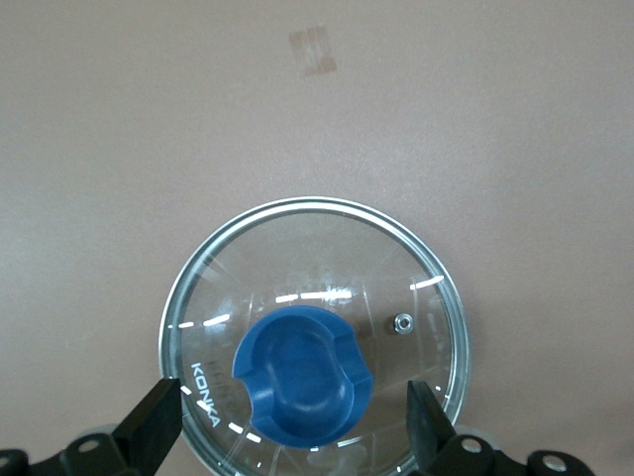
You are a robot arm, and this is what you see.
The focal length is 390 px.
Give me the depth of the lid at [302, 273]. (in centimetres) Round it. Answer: Its depth is about 22 cm.
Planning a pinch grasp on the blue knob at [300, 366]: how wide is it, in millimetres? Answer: It measures about 51 mm.
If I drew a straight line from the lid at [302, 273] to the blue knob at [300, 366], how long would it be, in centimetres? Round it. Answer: ~6 cm
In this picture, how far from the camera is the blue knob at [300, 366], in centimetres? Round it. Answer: About 16 cm from the camera.
